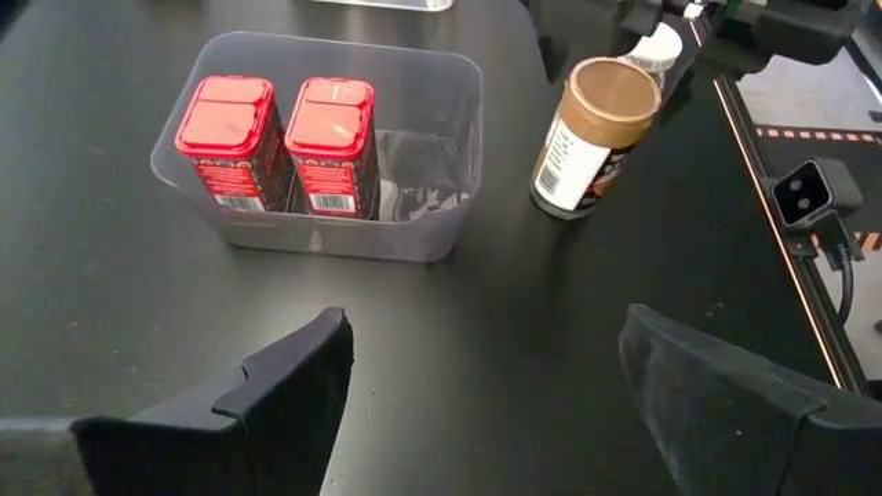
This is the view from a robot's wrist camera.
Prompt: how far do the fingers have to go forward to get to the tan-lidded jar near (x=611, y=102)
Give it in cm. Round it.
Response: 20cm

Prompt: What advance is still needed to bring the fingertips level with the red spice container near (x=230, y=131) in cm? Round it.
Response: 18cm

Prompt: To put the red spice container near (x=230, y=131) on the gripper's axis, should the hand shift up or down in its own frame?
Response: Up

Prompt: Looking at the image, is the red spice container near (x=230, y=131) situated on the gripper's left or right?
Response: Left

